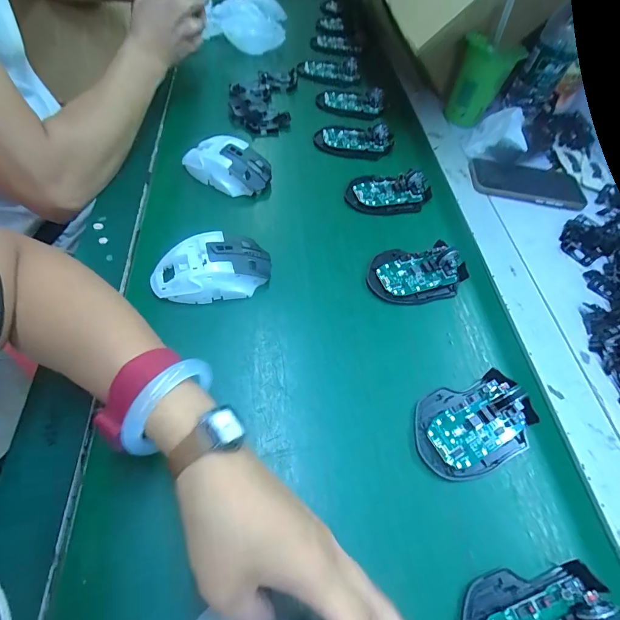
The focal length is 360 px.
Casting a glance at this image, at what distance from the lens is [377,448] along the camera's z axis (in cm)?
30.4

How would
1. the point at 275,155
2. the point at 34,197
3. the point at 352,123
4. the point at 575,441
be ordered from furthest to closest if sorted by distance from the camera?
the point at 352,123 → the point at 275,155 → the point at 34,197 → the point at 575,441

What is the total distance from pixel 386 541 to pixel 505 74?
64.1cm

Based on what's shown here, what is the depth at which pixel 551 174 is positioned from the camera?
1.799 feet

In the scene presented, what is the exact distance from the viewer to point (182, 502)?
0.190 metres

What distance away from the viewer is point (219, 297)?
361 mm

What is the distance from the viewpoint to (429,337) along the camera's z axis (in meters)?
0.371

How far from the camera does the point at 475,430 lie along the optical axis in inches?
12.38

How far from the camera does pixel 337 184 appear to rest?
1.592 feet

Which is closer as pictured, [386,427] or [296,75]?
[386,427]

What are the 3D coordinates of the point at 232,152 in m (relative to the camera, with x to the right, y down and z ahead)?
(-0.094, -0.190, 0.440)

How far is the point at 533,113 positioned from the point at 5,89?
2.415 feet

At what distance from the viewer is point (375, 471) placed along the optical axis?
295 mm

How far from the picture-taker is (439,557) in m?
0.267

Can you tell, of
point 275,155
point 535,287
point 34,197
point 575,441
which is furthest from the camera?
point 275,155

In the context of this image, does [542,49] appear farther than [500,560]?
Yes

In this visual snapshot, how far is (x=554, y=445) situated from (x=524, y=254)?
23.8 centimetres

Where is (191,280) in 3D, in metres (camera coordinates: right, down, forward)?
(-0.111, -0.028, 0.341)

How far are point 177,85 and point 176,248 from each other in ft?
1.407

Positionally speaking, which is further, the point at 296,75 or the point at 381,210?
the point at 296,75

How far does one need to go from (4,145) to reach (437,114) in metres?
0.595

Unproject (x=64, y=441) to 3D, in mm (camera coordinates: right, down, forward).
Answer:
(-187, 100, 277)
